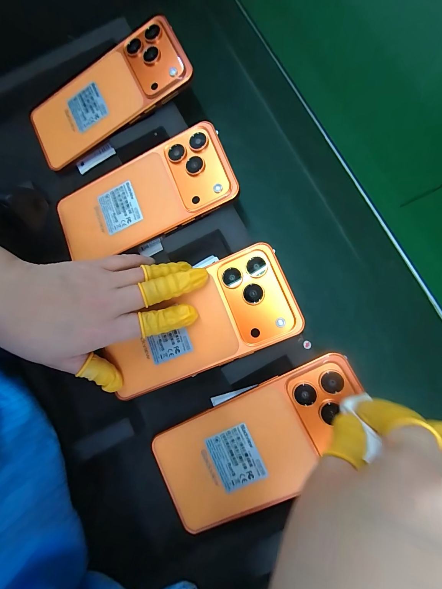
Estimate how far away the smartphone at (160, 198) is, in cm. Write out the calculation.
Opposite edges: (65, 239), (225, 156)
Physical size across the view ≈ 15.9 cm
Apparent size = √((225 - 65)² + (239 - 156)²) = 180 px
Focal length ≈ 270 px
Distance = focal length × physical size / apparent size = 270 × 15.9 / 180 = 23.9 cm
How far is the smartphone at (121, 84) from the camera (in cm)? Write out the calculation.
Opposite edges: (41, 149), (179, 42)
Physical size across the view ≈ 16.8 cm
Apparent size = √((179 - 41)² + (149 - 42)²) = 175 px
Distance = focal length × physical size / apparent size = 270 × 16.8 / 175 = 25.9 cm
